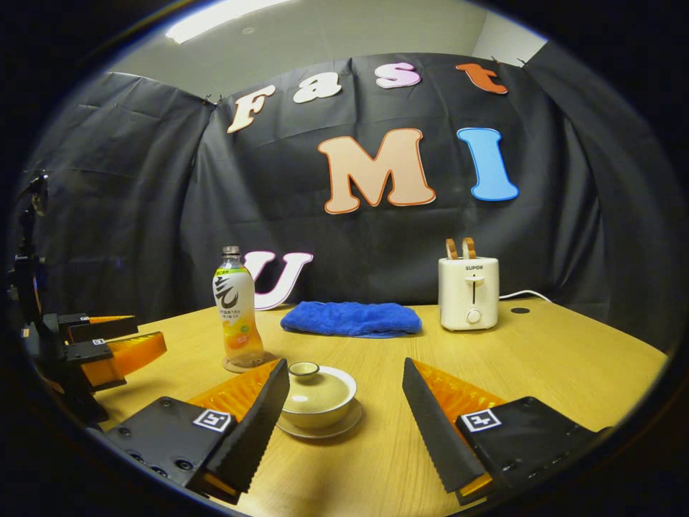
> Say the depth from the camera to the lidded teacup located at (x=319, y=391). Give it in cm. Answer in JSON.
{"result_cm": 16.0}
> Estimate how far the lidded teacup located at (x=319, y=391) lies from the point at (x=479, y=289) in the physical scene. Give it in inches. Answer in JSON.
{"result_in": 14.2}
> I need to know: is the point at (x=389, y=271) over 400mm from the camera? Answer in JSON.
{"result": true}
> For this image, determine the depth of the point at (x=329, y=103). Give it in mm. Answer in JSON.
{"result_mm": 810}
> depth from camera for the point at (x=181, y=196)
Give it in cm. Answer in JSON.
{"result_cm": 95.0}
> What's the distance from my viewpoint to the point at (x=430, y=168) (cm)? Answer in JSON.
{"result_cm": 66.8}
